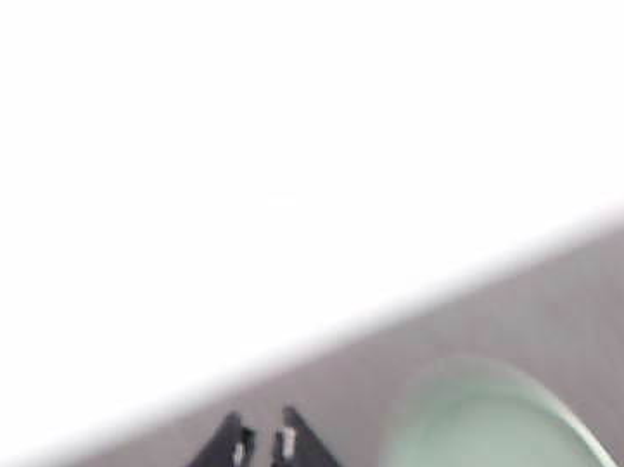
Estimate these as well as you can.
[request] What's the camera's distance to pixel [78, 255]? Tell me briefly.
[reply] It's roughly 28.5 in from the lens.
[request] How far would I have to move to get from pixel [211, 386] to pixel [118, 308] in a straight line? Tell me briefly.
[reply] ~5.7 in
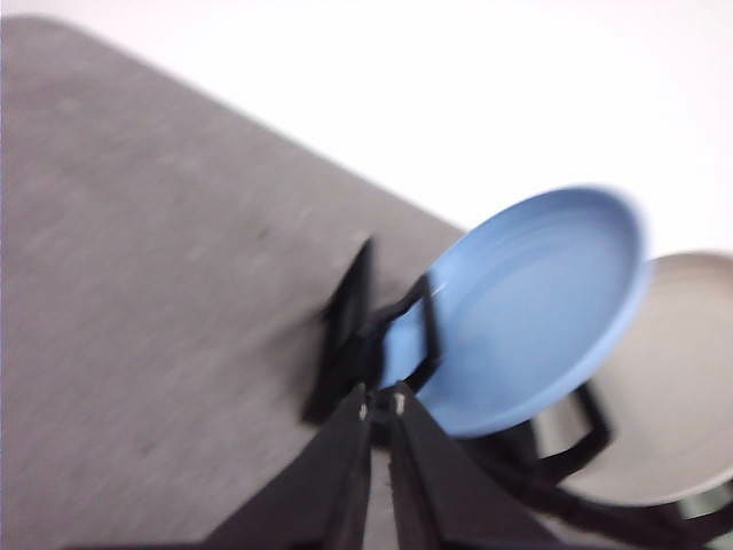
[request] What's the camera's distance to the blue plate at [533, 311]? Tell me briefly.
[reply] It's roughly 13.7 in from the lens.
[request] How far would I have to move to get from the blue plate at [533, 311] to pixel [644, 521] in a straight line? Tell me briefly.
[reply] ~7.3 in
